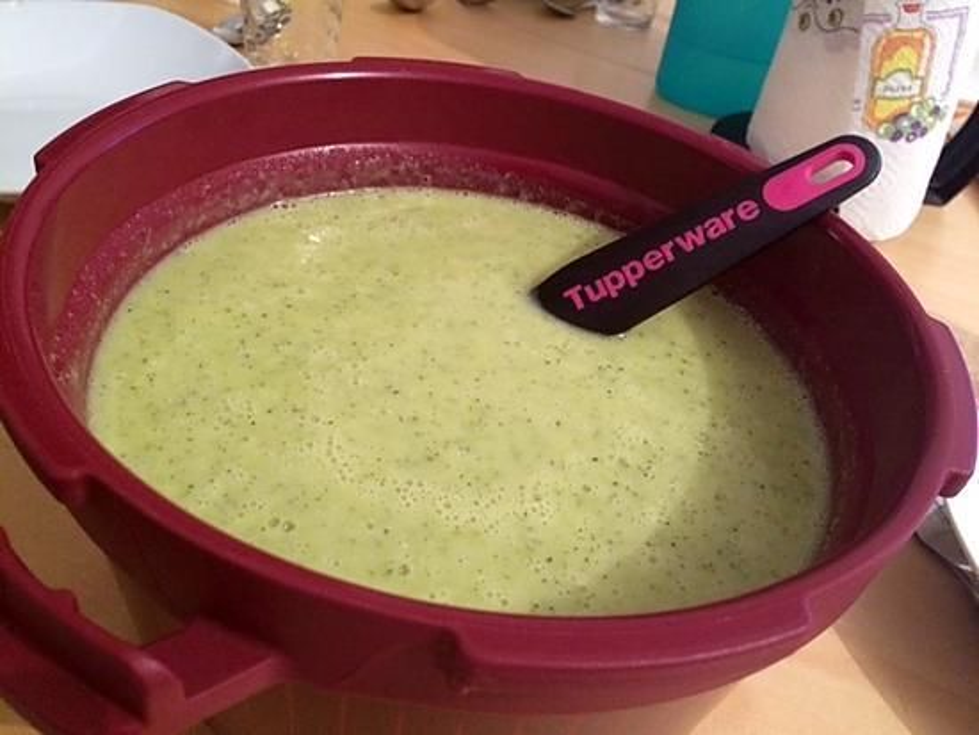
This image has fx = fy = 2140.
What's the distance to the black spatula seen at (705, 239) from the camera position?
59.0 centimetres
